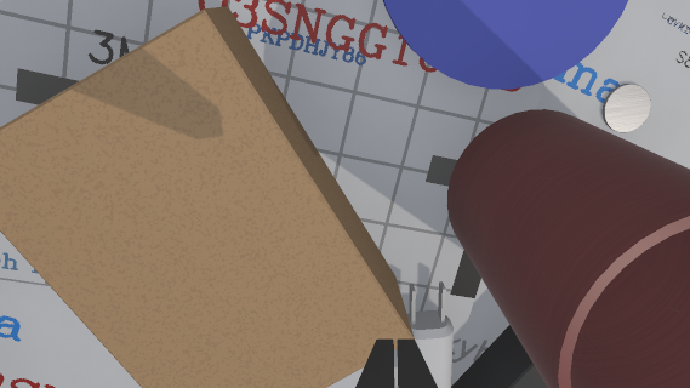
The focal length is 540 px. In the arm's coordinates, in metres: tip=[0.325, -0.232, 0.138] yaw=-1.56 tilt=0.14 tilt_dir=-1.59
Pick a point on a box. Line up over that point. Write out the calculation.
Box: at (197, 220)
Going straight down, the gripper lands at: (354, 179)
Gap right in the picture ≈ -0.052 m
Gap up in the picture ≈ 0.007 m (measured parallel to the ground, though from here the point appears below the landing spot)
Picture right, in the arm's axes = (cos(yaw), sin(yaw)) = (cos(-1.56), sin(-1.56)) = (0.011, -1.000)
Picture up, in the arm's axes = (-sin(yaw), cos(yaw)) = (1.000, 0.011)
Move = gap right × picture right + gap up × picture up = -0.052 × (0.011, -1.000) + 0.007 × (1.000, 0.011) = (0.006, 0.052) m
Target = tip + move = (0.325, -0.232) + (0.006, 0.052) = (0.331, -0.180) m
Distance to move = √(0.006² + 0.052²) = 0.052 m
Lined up to begin with (within 0.02 m)? 0.052 ≥ 0.02, so no
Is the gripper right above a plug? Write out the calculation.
Plug: at (433, 337)
Going straight down, the gripper lands at: (354, 179)
Gap right in the picture ≈ 0.028 m
Gap up in the picture ≈ -0.063 m
Picture right, in the arm's axes = (cos(yaw), sin(yaw)) = (cos(-1.56), sin(-1.56)) = (0.011, -1.000)
Picture up, in the arm's axes = (-sin(yaw), cos(yaw)) = (1.000, 0.011)
Move = gap right × picture right + gap up × picture up = 0.028 × (0.011, -1.000) + (-0.063) × (1.000, 0.011) = (-0.063, -0.029) m
Target = tip + move = (0.325, -0.232) + (-0.063, -0.029) = (0.262, -0.261) m
Distance to move = √((-0.063)² + (-0.029)²) = 0.069 m
Lined up (within 0.02 m)? 0.069 ≥ 0.02, so no
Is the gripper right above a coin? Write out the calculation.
Coin: at (626, 108)
Going straight down, the gripper lands at: (354, 179)
Gap right in the picture ≈ 0.113 m
Gap up in the picture ≈ 0.025 m
Picture right, in the arm's axes = (cos(yaw), sin(yaw)) = (cos(-1.56), sin(-1.56)) = (0.011, -1.000)
Picture up, in the arm's axes = (-sin(yaw), cos(yaw)) = (1.000, 0.011)
Move = gap right × picture right + gap up × picture up = 0.113 × (0.011, -1.000) + 0.025 × (1.000, 0.011) = (0.026, -0.113) m
Target = tip + move = (0.325, -0.232) + (0.026, -0.113) = (0.351, -0.345) m
Distance to move = √(0.026² + (-0.113)²) = 0.116 m
Lined up (within 0.02 m)? 0.116 ≥ 0.02, so no
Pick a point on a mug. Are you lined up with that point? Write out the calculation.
Mug: at (588, 221)
Going straight down, the gripper lands at: (354, 179)
Gap right in the picture ≈ 0.051 m
Gap up in the picture ≈ 0.017 m (measured parallel to the ground, though from here the point appears below the landing spot)
Picture right, in the arm's axes = (cos(yaw), sin(yaw)) = (cos(-1.56), sin(-1.56)) = (0.011, -1.000)
Picture up, in the arm's axes = (-sin(yaw), cos(yaw)) = (1.000, 0.011)
Move = gap right × picture right + gap up × picture up = 0.051 × (0.011, -1.000) + 0.017 × (1.000, 0.011) = (0.018, -0.051) m
Target = tip + move = (0.325, -0.232) + (0.018, -0.051) = (0.343, -0.283) m
Distance to move = √(0.018² + (-0.051)²) = 0.054 m
Lined up (within 0.02 m)? 0.054 ≥ 0.02, so no
